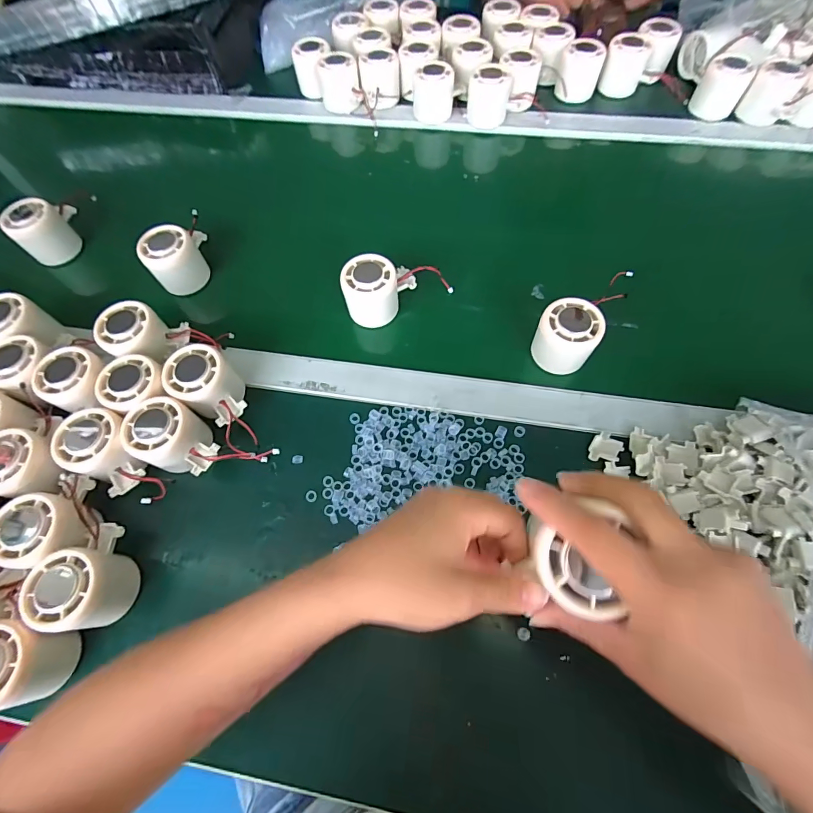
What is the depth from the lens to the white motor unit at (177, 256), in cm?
46.1
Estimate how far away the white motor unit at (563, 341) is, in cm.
40.1
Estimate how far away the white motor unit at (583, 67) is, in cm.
57.3
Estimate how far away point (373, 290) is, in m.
0.404
